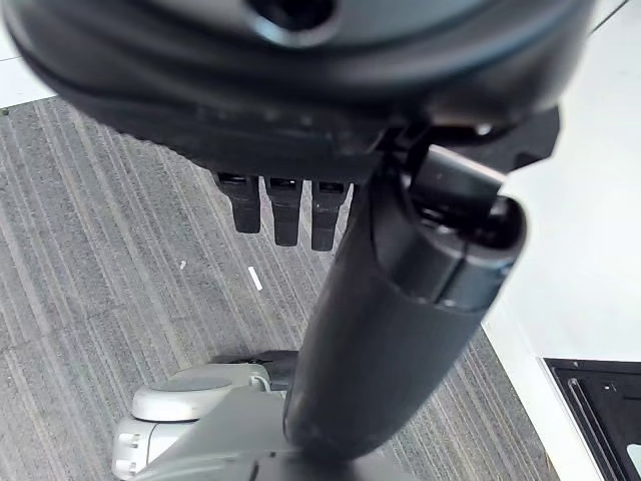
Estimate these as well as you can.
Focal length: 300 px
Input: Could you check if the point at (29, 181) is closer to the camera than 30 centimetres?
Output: no
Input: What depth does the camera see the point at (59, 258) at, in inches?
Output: 21.0 inches
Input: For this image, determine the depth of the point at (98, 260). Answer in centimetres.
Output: 54.8 centimetres
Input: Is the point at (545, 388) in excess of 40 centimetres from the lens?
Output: yes
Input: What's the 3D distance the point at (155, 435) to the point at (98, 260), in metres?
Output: 0.431 metres
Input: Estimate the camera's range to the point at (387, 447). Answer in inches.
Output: 23.7 inches
